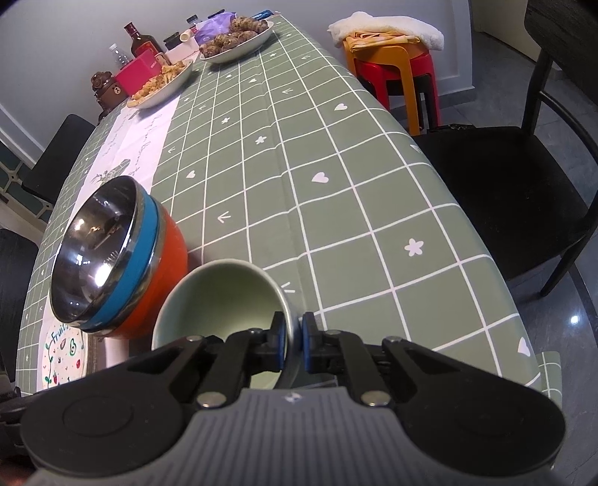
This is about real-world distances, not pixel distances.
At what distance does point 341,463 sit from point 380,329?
0.136 metres

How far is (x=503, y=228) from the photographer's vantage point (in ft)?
1.447

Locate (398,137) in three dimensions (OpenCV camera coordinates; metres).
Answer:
(0.097, -0.107, 0.234)

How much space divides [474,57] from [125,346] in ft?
7.679

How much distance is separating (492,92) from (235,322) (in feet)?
5.919

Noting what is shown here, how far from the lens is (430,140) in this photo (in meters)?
0.603

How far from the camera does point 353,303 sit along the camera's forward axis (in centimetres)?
18.1

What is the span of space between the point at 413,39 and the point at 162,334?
942mm

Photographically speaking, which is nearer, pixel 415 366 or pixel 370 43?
pixel 415 366

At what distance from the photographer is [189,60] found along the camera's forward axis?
54.1cm

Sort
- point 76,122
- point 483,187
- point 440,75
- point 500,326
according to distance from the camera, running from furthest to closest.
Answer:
point 440,75, point 76,122, point 483,187, point 500,326

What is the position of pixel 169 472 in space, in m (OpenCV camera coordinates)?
(-0.021, 0.038, 0.033)

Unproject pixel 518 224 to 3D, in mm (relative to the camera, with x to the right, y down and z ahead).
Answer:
(449, -56, 430)

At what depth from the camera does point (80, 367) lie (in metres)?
0.217

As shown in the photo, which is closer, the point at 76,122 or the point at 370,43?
the point at 370,43

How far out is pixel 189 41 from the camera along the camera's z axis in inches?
27.66

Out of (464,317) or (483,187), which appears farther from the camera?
(483,187)

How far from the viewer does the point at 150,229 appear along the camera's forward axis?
0.560 feet

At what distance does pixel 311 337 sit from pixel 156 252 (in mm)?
127

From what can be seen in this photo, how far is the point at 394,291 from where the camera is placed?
0.175 metres

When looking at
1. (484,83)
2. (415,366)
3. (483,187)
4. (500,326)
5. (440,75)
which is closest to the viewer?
(415,366)

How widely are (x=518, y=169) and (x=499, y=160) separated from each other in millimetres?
54

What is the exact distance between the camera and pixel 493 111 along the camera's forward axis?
107.0 cm
